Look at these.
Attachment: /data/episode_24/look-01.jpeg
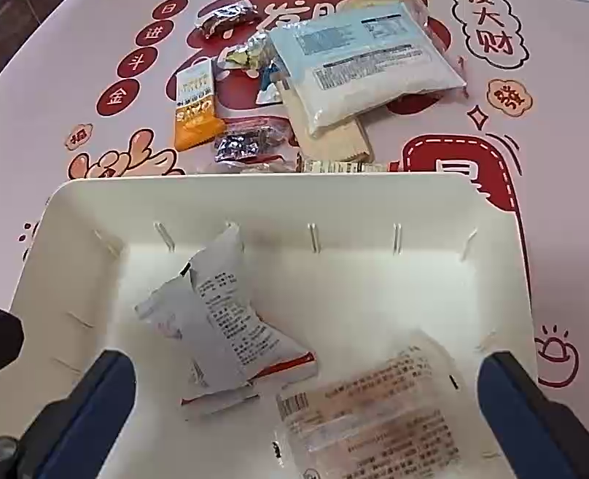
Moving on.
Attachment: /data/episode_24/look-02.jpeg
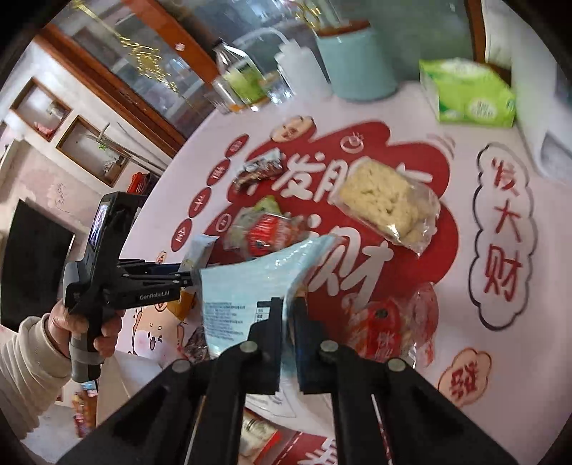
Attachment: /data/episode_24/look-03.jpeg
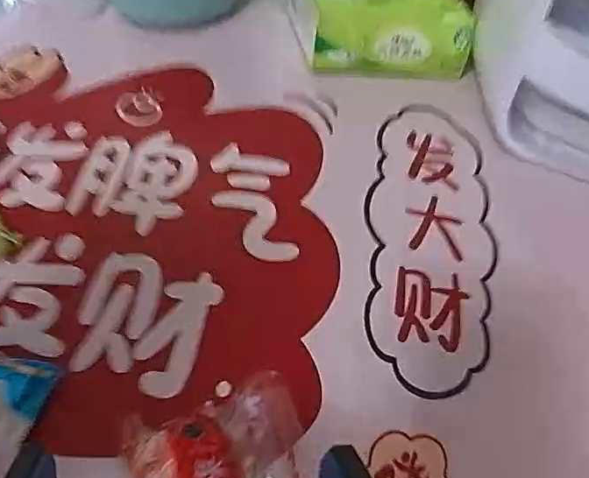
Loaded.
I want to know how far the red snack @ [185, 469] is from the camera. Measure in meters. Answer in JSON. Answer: {"estimate_m": 0.199}
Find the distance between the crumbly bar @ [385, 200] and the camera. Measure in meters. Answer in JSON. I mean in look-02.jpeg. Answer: {"estimate_m": 0.177}
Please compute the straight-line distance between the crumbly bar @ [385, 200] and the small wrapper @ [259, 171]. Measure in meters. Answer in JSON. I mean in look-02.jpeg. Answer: {"estimate_m": 0.190}
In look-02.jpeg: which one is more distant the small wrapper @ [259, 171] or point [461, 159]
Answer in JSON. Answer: {"estimate": "small wrapper @ [259, 171]"}
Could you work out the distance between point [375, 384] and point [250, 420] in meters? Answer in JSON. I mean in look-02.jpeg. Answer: {"estimate_m": 0.165}
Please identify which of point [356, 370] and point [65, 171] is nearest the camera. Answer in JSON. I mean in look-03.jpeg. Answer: {"estimate": "point [356, 370]"}
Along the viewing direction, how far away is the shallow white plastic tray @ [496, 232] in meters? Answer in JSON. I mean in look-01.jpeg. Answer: {"estimate_m": 0.258}
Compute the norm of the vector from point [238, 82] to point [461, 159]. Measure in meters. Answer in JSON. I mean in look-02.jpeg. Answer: {"estimate_m": 0.437}
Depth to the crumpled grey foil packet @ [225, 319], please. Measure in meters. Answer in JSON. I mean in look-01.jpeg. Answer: {"estimate_m": 0.258}
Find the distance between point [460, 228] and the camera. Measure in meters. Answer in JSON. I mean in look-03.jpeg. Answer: {"estimate_m": 0.332}
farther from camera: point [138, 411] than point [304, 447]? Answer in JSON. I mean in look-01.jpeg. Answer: {"estimate": true}
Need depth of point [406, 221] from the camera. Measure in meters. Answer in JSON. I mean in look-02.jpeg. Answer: {"estimate_m": 0.163}
